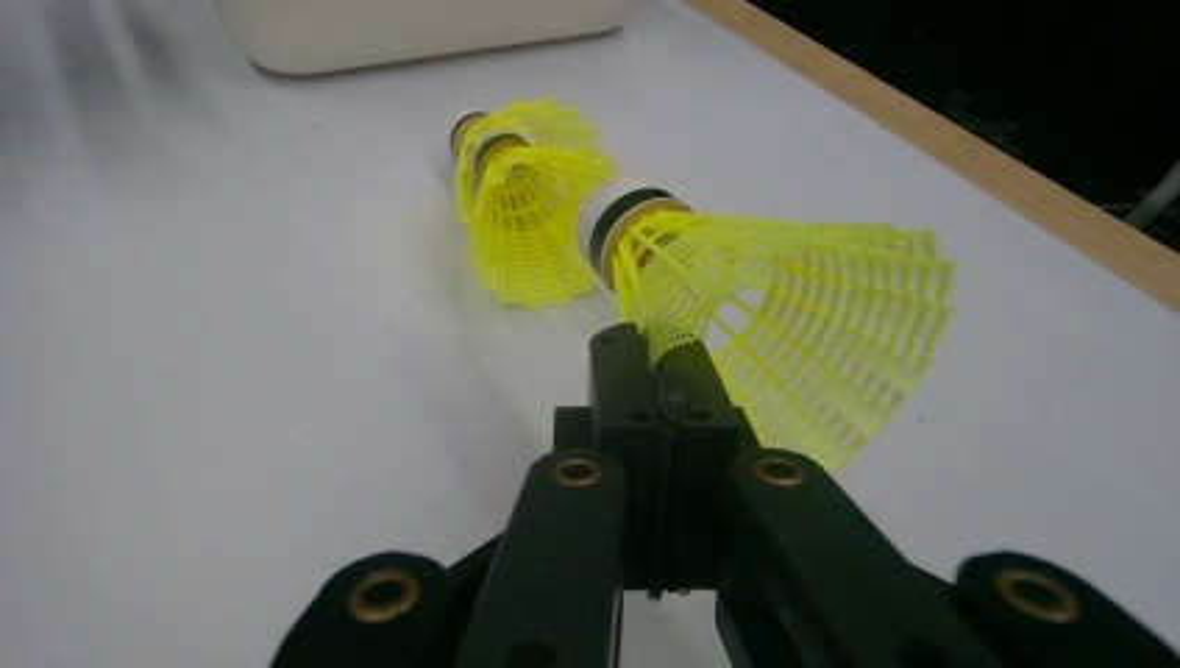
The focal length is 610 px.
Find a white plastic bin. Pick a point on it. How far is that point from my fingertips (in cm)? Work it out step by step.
Where the fingertips would meet: pixel (636, 369), depth ≈ 11.2 cm
White plastic bin: pixel (421, 32), depth ≈ 32.9 cm
Ahead = object depth - fingertip depth = 32.9 - 11.2 = 21.7 cm
Right of the fingertips ≈ -10.0 cm
Down from the fingertips ≈ -17.1 cm
Total distance = sqrt(ahead^2 + right^2 + down^2) = sqrt(21.7^2 + (-10.0)^2 + (-17.1)^2) = 29.4 cm
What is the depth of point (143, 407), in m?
0.19
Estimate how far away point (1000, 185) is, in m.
0.37
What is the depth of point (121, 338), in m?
0.21
